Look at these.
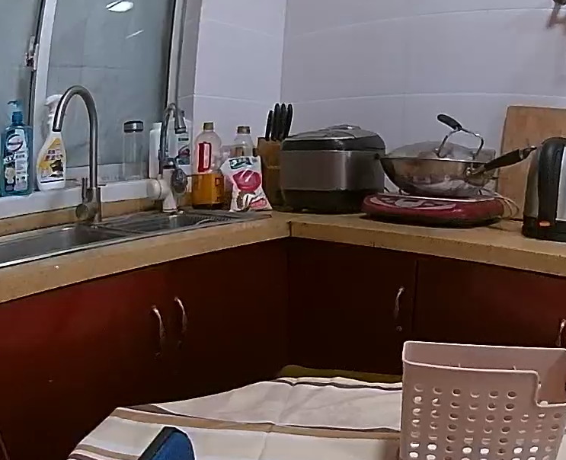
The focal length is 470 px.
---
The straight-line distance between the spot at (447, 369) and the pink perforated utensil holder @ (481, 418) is 0.068 m.
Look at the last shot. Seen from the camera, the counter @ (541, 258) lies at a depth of 0.766 m.
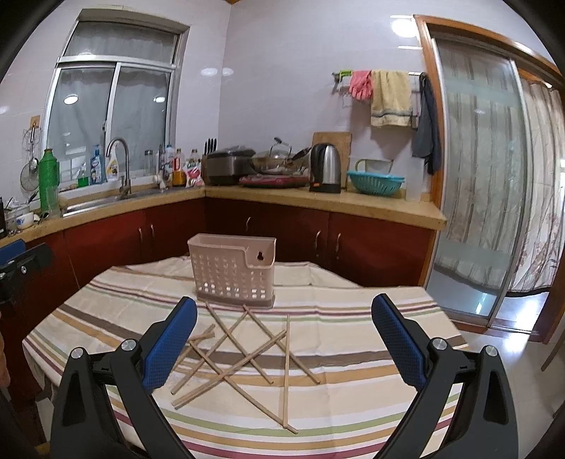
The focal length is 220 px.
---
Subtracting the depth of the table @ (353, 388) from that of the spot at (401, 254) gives 0.407 m.
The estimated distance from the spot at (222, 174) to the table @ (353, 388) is 1.224 m.
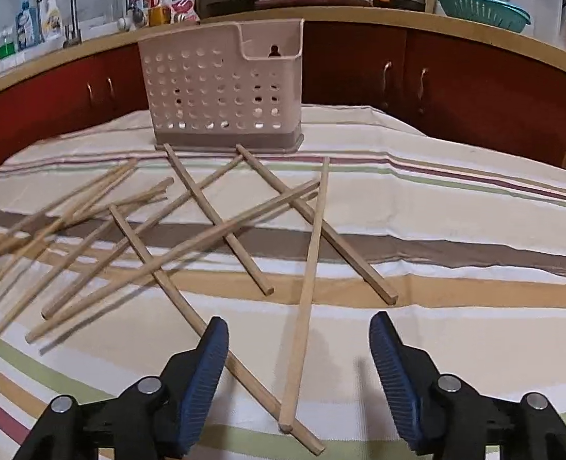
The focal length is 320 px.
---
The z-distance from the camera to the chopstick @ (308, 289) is 0.181 m.
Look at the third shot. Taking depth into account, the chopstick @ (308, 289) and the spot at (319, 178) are 0.133 m apart.
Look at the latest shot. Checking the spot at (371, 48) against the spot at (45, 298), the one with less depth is the spot at (45, 298).
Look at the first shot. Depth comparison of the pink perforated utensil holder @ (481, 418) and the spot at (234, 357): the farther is the spot at (234, 357).
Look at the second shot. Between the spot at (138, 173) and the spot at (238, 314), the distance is 1.524 m.
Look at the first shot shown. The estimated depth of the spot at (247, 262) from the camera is 1.102 m.
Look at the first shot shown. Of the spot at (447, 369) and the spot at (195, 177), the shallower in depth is the spot at (447, 369).
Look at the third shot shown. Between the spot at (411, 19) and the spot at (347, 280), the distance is 0.587 m.
